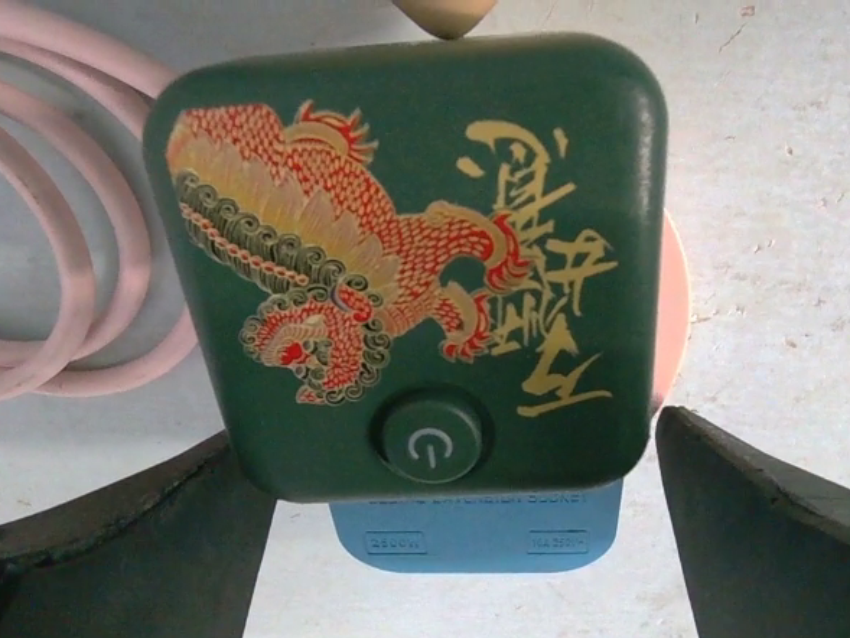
**Question:** How far left or right should I steer the arm to line up with the dark-green plug cube at x=414, y=246?
**Answer:** 0.5 centimeters to the left

**Question:** What distance separates the blue adapter at x=479, y=527 from the camera?
**Answer:** Approximately 13.1 centimeters

**Question:** Distance of the round power button at x=432, y=445 from the gripper fingertips?
**Answer:** Approximately 7.2 centimeters

**Question:** how much to nudge the hand left or right for the blue adapter at x=479, y=527
**Answer:** 0.2 centimeters to the right

